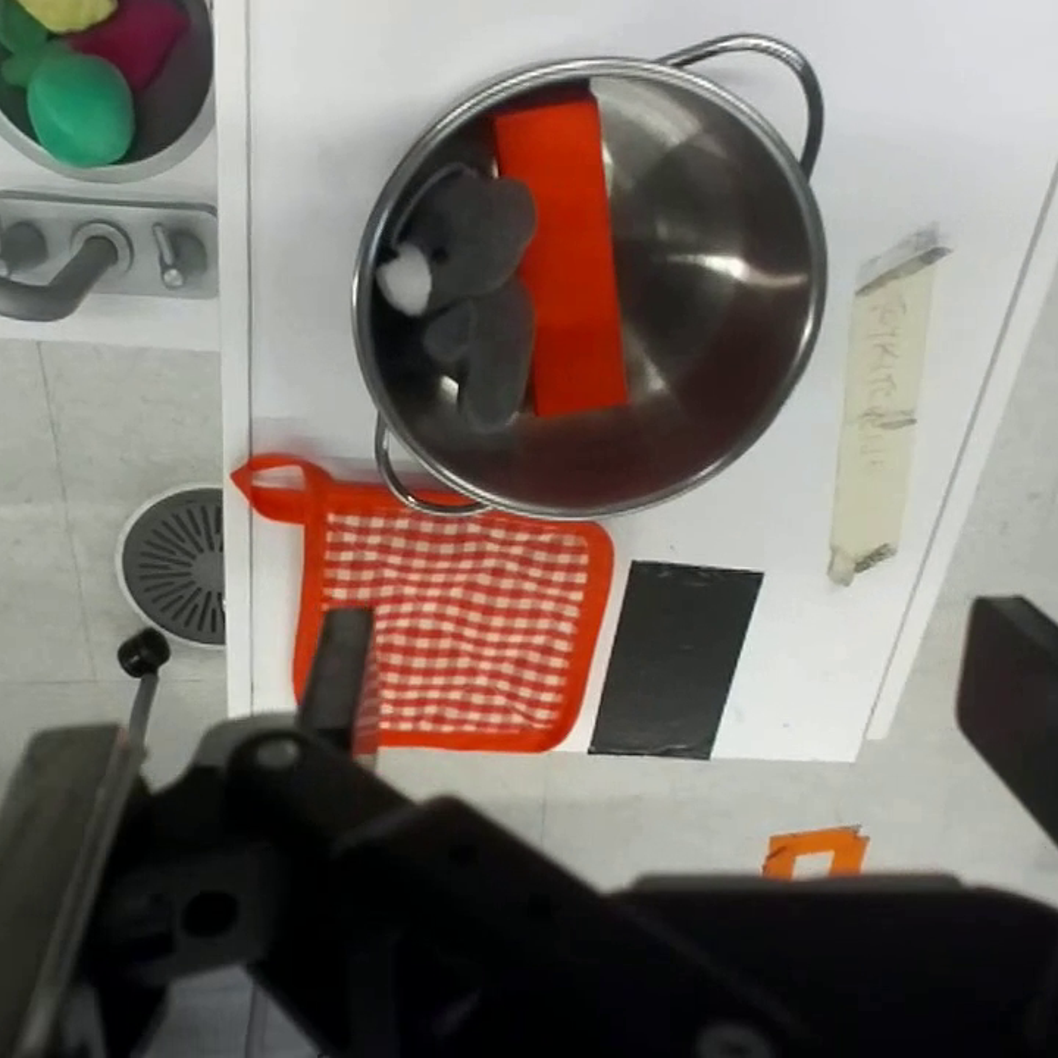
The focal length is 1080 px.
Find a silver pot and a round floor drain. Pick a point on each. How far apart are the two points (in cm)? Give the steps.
Silver pot: at (720, 254), depth ≈ 30.6 cm
Round floor drain: at (171, 570), depth ≈ 129.4 cm
Gap in the image plane ≈ 45.7 cm
Depth gap = 129.4 − 30.6 = 98.8 cm
Distance = √(gap in the image plane² + depth gap²) = √(45.7² + 98.8²) = 108.9 cm
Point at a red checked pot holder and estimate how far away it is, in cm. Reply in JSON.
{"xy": [485, 585], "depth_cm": 37.0}
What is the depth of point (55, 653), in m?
1.40
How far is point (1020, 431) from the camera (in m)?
1.29
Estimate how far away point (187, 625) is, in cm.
132.6
